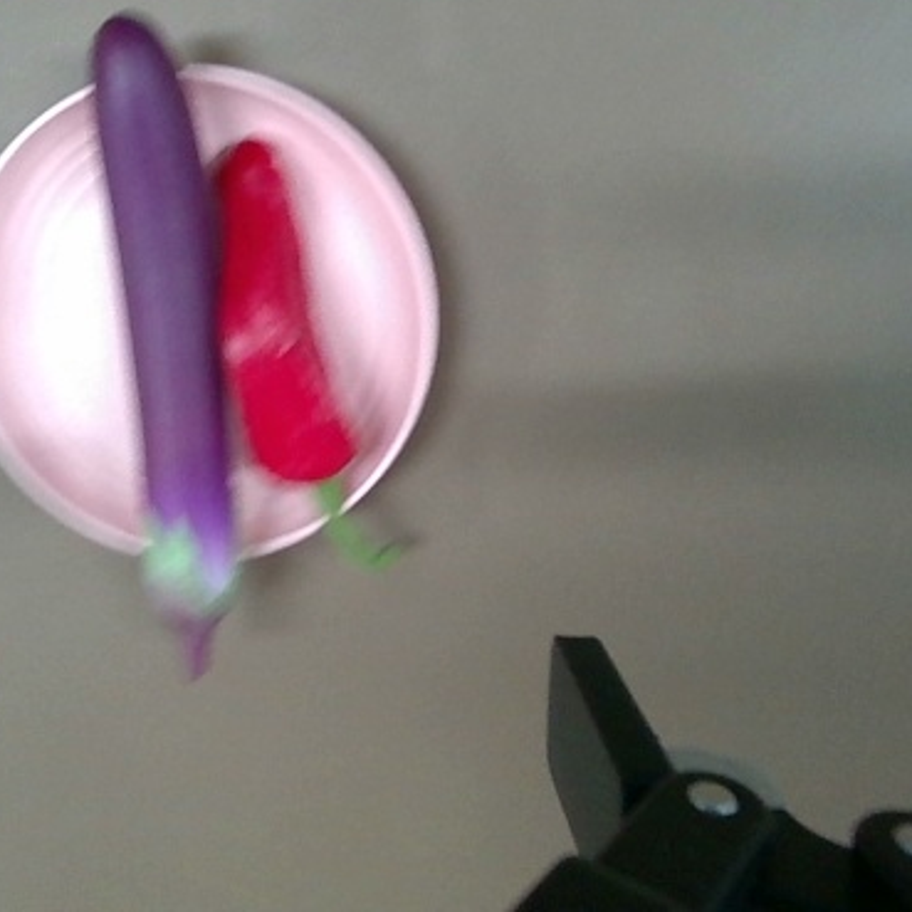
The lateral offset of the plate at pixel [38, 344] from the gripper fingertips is eleven centimetres to the left.
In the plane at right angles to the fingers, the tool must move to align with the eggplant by five centimetres to the left and six centimetres up.
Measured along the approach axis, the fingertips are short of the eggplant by nineteen centimetres.
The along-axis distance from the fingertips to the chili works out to nineteen centimetres.
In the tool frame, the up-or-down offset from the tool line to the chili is four centimetres up.
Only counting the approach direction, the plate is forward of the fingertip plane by twenty-five centimetres.
